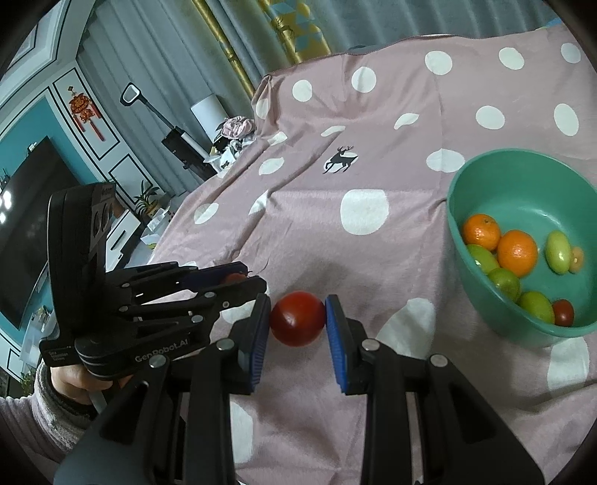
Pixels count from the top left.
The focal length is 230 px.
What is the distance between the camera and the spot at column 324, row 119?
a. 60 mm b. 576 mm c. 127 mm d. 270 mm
b.

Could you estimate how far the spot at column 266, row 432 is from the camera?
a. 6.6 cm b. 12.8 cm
b.

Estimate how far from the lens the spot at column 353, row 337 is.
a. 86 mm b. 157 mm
a.

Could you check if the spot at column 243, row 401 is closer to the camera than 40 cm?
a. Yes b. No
a.

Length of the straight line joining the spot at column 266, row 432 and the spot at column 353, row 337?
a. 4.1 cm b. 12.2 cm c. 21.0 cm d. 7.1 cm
b.

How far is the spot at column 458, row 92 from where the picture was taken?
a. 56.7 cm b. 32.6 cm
b.

